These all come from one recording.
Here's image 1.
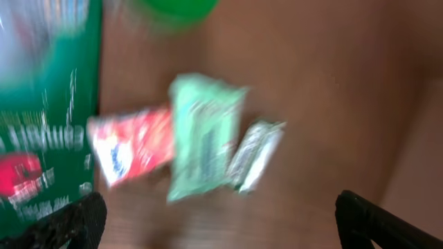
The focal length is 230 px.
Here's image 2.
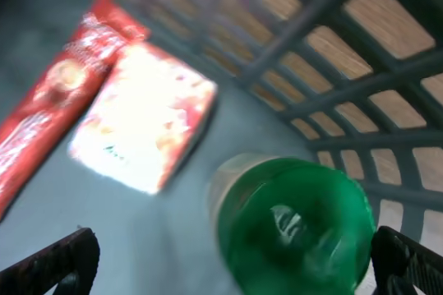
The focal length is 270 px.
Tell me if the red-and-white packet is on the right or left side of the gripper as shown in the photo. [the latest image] Left.
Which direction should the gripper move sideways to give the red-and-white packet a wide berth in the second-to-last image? Right.
